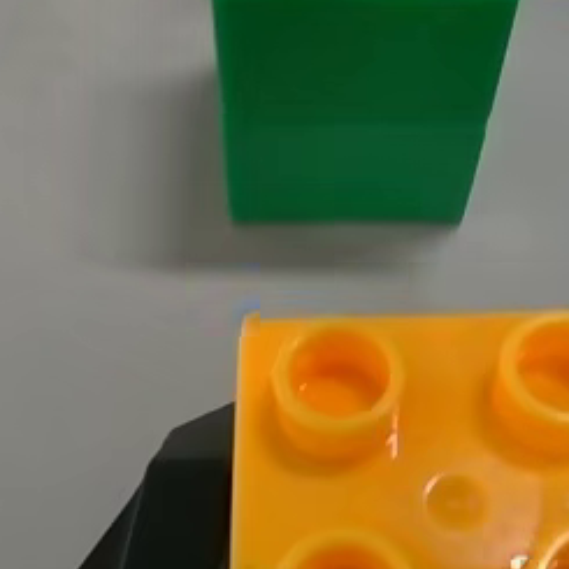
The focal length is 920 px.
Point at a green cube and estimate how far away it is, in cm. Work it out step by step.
Position in the image: (358, 19)
Edge pixels: (214, 22), (512, 22)
Span in the image = 512 − 214 = 298 px
Actual span ≈ 3.0 cm
Distance = focal length × actual span ÷ span in the image = 920 × 3.0 ÷ 298 = 9.3 cm
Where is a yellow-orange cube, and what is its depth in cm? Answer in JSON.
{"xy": [456, 535], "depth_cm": 6.8}
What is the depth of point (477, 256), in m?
0.119
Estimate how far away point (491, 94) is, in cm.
10.2
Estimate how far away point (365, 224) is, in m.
0.121
